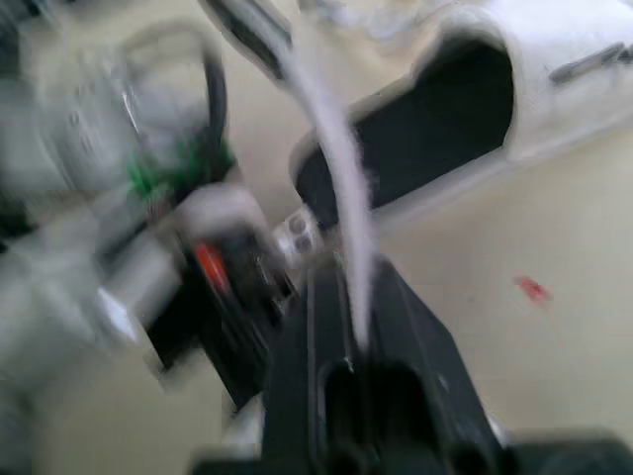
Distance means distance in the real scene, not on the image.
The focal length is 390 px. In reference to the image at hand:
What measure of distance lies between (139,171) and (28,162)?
8.4 centimetres

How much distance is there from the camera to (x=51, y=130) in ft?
0.645

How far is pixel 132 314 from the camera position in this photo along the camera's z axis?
0.137 meters

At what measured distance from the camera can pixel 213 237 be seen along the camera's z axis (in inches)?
5.60

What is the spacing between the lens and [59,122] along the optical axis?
0.195 metres

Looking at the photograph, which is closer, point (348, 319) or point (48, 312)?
point (348, 319)

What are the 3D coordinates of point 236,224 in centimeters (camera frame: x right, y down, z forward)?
(-3.0, -0.6, 14.6)

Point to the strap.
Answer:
[341, 189]

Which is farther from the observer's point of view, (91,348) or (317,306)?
(91,348)

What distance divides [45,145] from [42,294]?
8.9 cm

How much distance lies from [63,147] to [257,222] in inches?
4.71

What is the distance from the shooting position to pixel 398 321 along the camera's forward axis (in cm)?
6.7

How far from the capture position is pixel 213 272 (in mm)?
136

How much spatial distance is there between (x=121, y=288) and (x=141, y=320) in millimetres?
14

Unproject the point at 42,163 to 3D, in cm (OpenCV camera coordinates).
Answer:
(-14.6, -4.0, 20.4)

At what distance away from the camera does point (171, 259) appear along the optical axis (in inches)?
5.61

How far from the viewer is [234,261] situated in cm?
13.8

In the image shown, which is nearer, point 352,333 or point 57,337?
point 352,333
